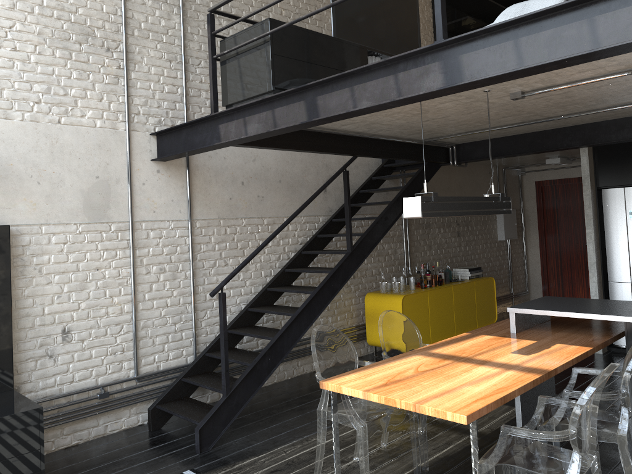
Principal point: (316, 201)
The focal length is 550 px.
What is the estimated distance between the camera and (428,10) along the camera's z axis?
819cm

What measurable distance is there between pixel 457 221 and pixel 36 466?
254 inches

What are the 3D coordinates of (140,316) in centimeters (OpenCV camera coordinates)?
(-151, 99, 468)

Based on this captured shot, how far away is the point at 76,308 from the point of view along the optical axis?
431 cm

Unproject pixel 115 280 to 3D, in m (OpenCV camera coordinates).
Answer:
(-1.67, 0.66, 4.55)

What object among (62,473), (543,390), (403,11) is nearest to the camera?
(62,473)

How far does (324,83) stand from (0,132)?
8.09 feet

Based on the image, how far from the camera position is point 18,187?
160 inches

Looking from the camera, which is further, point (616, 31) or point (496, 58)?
point (496, 58)

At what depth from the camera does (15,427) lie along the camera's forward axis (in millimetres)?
3333

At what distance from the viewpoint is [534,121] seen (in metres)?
4.98

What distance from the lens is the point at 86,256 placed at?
440 cm

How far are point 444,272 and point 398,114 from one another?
3226 millimetres

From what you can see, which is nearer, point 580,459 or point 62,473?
point 580,459

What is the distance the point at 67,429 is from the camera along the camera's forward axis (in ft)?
13.8

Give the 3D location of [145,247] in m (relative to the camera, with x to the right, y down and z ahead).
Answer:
(-1.49, 0.40, 4.76)

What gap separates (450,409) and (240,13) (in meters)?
4.51

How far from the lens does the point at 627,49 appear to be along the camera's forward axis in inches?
86.4

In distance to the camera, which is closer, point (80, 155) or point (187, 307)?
point (80, 155)

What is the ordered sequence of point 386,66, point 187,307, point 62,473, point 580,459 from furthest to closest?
point 187,307, point 62,473, point 386,66, point 580,459

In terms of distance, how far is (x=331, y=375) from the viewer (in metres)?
3.51

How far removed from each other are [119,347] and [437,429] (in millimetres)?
2646

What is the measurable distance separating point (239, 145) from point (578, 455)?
3006 mm
